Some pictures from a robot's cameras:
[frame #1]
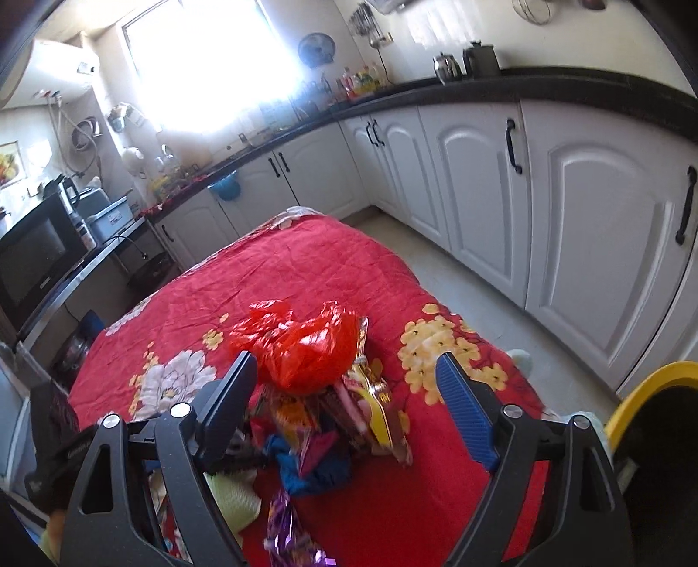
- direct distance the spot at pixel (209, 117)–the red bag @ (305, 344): 215cm.
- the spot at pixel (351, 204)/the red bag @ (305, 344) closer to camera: The red bag @ (305, 344).
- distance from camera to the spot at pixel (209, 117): 152cm.
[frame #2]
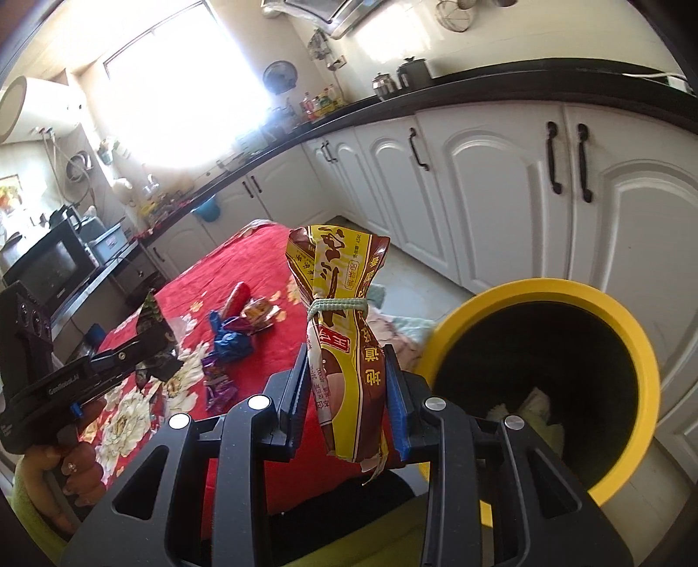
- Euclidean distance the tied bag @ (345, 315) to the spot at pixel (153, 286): 169cm.
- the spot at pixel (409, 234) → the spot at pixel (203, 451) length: 107cm.
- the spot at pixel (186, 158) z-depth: 175cm.
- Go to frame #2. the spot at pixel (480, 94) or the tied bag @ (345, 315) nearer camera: The tied bag @ (345, 315).
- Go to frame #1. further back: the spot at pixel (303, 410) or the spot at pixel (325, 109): The spot at pixel (325, 109).
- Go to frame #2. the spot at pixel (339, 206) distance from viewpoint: 172cm.
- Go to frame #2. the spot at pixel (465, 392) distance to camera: 31cm.
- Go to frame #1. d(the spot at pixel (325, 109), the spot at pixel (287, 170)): 69cm.
